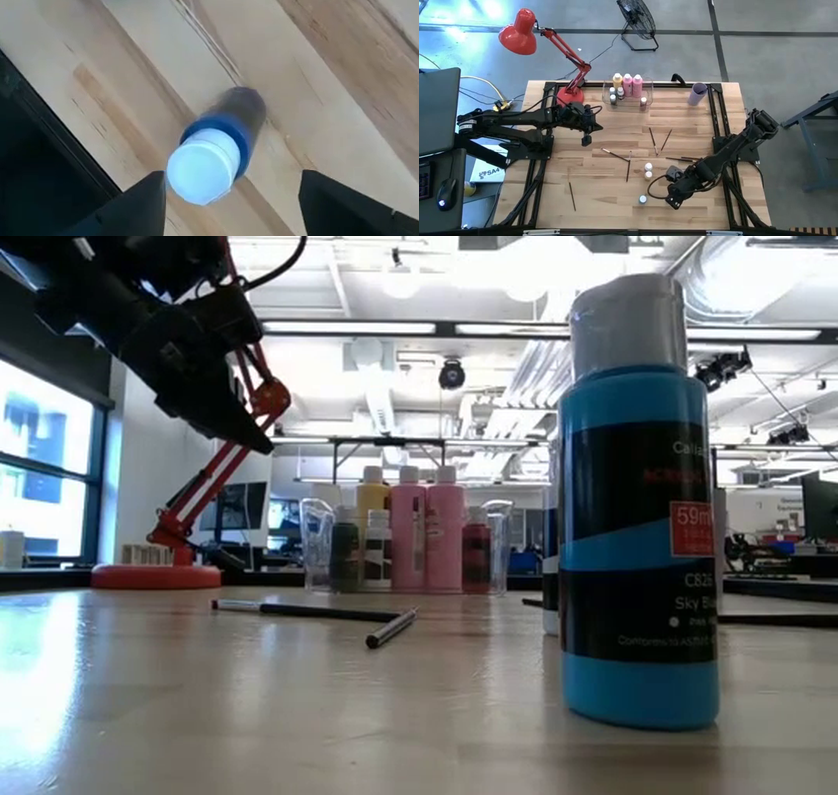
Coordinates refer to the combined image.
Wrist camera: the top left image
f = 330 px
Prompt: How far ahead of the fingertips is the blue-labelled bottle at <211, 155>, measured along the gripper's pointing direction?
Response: about 19mm

